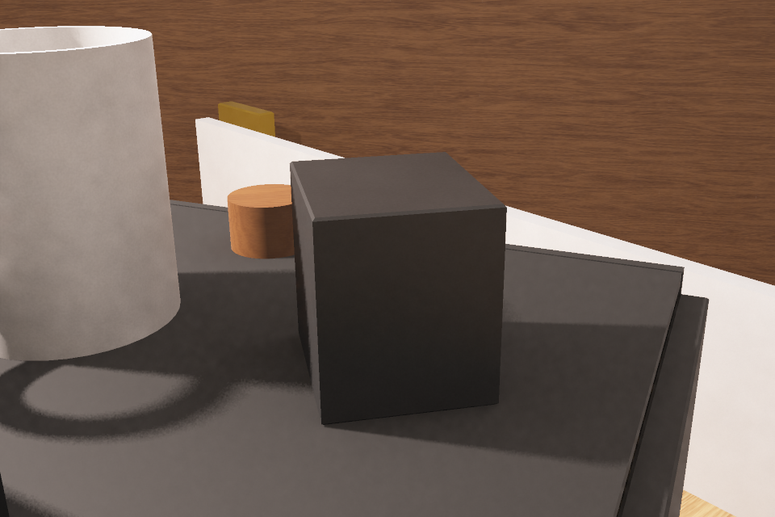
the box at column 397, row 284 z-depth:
0.236 meters
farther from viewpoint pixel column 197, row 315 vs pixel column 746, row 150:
Pixel column 746, row 150
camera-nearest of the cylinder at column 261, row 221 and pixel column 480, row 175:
The cylinder at column 261, row 221
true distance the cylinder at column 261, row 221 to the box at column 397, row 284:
0.145 meters
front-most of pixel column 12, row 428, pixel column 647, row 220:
Pixel column 12, row 428
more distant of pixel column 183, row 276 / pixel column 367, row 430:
Pixel column 183, row 276
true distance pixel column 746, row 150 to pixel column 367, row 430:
2.196 meters
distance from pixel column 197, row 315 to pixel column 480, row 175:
2.100 meters
